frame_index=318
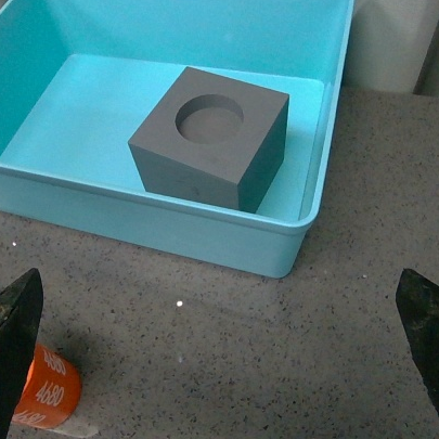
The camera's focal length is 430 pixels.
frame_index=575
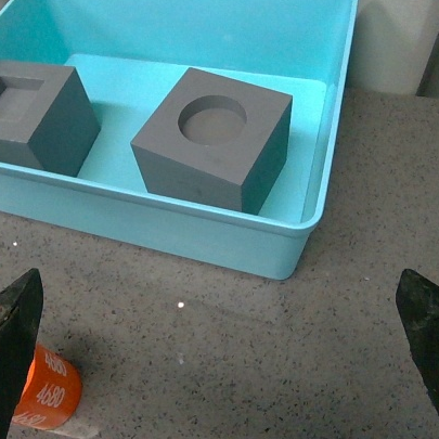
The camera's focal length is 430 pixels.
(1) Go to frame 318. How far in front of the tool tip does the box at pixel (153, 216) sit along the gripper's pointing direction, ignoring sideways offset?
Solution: Around 165 mm forward.
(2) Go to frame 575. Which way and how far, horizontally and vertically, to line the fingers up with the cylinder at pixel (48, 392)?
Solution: Slide 84 mm to the left and 163 mm down.
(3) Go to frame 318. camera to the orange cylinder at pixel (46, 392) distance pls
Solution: The depth is 251 mm.
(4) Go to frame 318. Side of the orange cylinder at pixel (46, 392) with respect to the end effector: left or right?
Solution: Left, no doubt.
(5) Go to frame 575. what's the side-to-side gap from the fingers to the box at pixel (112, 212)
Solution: It comes to 55 mm to the left.
